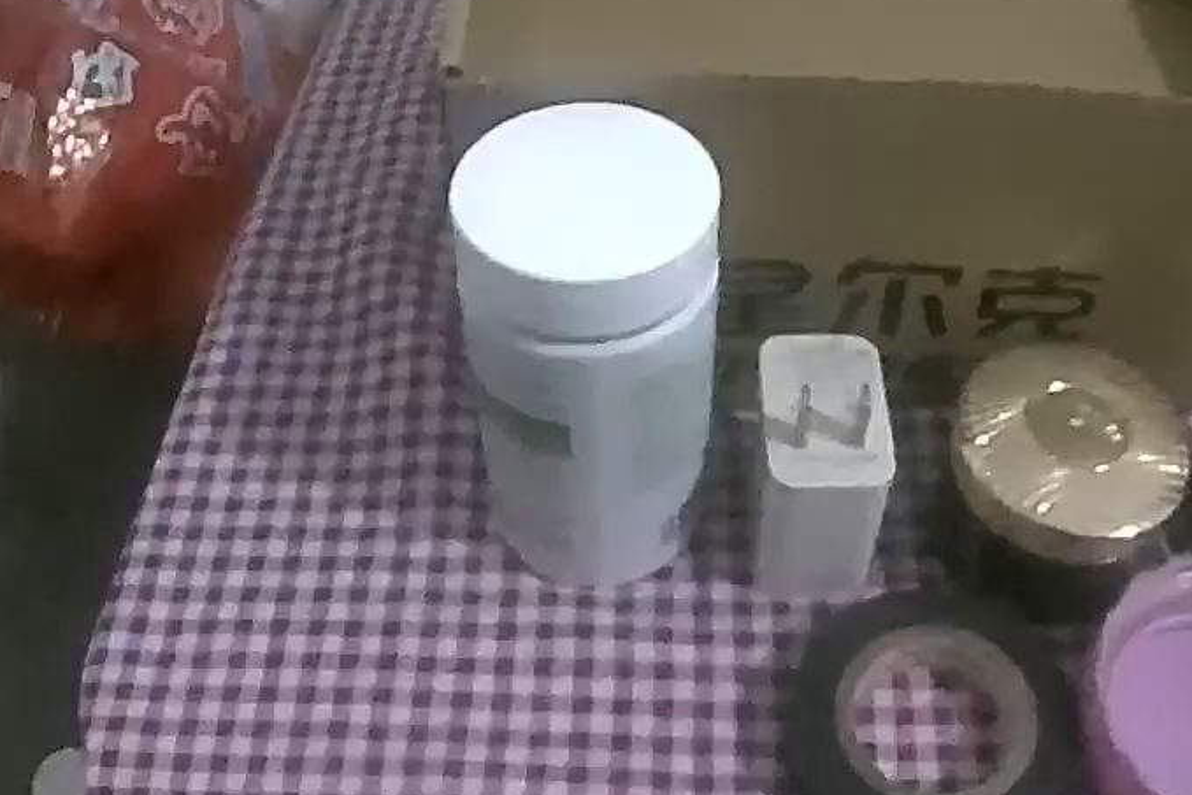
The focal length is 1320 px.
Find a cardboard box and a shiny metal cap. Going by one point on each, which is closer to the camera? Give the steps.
Cardboard box: at (1027, 28), depth ≈ 44.3 cm
Shiny metal cap: at (1066, 441), depth ≈ 28.8 cm
Depths: 28.8 < 44.3
Closer to the camera: shiny metal cap
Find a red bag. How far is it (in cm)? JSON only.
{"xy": [81, 109], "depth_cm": 73.9}
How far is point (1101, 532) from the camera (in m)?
0.277
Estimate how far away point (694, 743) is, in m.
0.294
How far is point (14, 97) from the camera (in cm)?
70.9
